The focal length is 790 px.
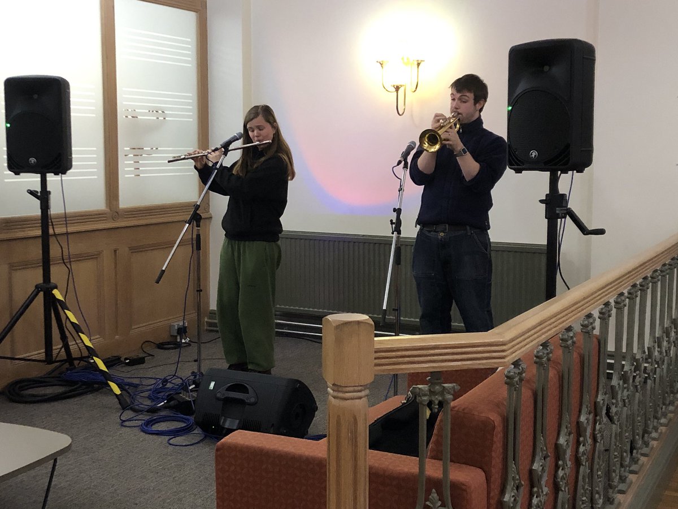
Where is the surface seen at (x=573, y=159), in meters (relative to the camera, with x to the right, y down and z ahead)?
(0.77, -0.31, 2.58)

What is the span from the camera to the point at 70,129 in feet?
13.6

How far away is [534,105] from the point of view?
2633 millimetres

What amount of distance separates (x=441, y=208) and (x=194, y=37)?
2807 millimetres

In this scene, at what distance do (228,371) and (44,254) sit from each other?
135 cm

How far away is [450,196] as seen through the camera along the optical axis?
11.2ft

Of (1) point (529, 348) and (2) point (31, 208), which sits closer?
(1) point (529, 348)

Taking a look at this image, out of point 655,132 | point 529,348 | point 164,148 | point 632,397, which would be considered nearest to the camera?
point 529,348

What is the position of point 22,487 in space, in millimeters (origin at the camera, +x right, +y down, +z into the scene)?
(-1208, 887, 3008)

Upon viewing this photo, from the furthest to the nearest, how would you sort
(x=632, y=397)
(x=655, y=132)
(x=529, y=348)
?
(x=655, y=132), (x=632, y=397), (x=529, y=348)

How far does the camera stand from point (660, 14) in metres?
4.20

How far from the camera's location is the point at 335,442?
1323 mm

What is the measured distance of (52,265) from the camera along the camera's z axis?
4.58m

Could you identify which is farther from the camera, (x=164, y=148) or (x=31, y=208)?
(x=164, y=148)

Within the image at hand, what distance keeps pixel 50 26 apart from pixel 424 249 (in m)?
2.56

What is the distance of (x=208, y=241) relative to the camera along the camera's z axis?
5.73 meters

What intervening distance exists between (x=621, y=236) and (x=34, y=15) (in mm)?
3488

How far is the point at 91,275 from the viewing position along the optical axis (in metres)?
4.81

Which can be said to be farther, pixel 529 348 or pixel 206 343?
pixel 206 343

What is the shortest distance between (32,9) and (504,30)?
8.85ft

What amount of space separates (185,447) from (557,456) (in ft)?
6.35

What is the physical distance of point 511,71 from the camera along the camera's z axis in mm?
2691

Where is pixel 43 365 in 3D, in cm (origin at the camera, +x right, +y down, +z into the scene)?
(-169, 64, 452)
